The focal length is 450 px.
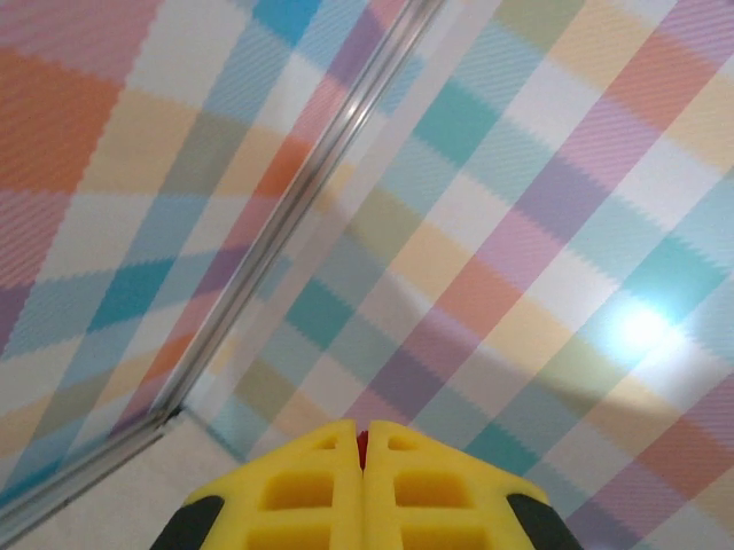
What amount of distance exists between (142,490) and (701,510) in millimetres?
766

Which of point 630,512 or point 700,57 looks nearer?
point 700,57

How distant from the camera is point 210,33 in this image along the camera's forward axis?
0.336m

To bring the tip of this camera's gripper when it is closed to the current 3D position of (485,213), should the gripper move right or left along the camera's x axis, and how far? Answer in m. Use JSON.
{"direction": "right", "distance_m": 0.172}

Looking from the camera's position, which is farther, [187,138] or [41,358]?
[41,358]

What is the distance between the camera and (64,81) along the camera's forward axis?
26.5 cm

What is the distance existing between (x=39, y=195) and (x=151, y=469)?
0.502 metres

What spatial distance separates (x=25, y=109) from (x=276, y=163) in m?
0.332

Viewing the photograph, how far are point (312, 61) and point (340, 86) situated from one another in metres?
0.098

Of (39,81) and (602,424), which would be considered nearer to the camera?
(39,81)

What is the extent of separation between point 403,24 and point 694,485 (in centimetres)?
72.8

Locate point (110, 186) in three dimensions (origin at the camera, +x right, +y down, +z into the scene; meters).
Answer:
(-0.197, -0.071, 0.353)

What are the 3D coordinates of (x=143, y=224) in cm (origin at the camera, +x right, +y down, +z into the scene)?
(-20.3, -4.9, 42.1)

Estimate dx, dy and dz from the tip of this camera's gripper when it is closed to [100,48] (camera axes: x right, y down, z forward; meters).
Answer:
(-0.158, -0.173, 0.177)

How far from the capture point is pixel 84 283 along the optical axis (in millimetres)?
405

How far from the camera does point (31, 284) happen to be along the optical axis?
1.150 feet

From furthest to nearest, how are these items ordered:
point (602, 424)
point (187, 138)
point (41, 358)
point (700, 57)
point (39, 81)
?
point (602, 424)
point (700, 57)
point (41, 358)
point (187, 138)
point (39, 81)

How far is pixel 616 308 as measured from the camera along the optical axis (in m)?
0.594

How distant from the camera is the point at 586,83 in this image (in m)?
0.561

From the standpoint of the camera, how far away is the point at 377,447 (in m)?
0.078

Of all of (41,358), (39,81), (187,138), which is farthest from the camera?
(41,358)

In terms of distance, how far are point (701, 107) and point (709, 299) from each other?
236mm

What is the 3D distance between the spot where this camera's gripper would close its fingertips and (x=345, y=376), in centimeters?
64.0

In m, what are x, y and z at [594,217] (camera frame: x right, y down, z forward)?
(0.306, -0.078, 0.584)

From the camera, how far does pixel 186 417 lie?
31.04 inches

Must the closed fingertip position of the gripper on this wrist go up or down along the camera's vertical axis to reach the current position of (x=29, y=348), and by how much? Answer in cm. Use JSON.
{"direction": "down", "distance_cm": 3.0}

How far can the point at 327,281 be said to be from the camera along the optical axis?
2.308 ft
